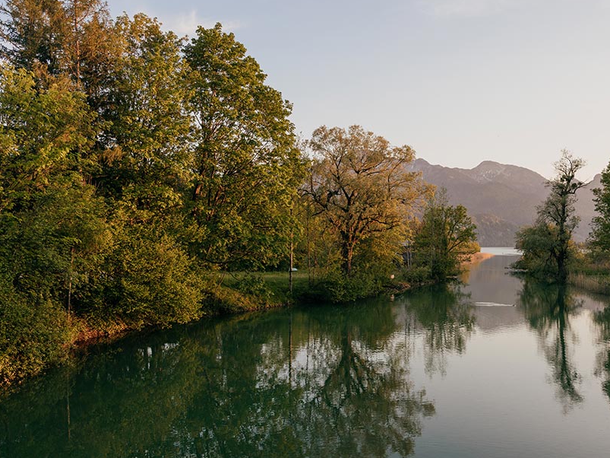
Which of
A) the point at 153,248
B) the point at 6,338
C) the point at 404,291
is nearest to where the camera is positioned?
the point at 6,338

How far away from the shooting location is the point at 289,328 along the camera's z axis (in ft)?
101

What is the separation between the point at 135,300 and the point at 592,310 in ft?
112

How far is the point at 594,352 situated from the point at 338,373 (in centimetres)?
1360

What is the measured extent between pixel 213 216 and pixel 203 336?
7721 millimetres

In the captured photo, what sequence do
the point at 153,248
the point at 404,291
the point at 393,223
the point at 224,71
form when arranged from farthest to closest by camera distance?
the point at 404,291 > the point at 393,223 > the point at 224,71 > the point at 153,248

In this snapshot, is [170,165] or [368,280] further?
[368,280]

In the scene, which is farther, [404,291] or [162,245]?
[404,291]

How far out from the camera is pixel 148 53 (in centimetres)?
2868

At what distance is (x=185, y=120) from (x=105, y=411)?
1632 centimetres

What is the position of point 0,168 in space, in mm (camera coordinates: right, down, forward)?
(-12374, -2467, 20273)

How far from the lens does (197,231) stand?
2851cm

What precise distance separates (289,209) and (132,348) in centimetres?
1468

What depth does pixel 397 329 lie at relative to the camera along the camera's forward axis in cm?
3085

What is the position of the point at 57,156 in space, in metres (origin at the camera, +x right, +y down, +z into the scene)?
(-10.35, -3.05, 20.72)

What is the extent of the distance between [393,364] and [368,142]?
84.9ft

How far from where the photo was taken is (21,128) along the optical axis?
20708 millimetres

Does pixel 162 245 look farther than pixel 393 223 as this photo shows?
No

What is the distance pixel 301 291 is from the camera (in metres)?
42.2

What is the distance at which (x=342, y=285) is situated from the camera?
1642 inches

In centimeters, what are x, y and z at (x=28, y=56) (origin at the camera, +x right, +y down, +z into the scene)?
(-1484, -928, 2665)

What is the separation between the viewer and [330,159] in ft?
143

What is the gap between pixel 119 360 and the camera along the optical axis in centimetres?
2222
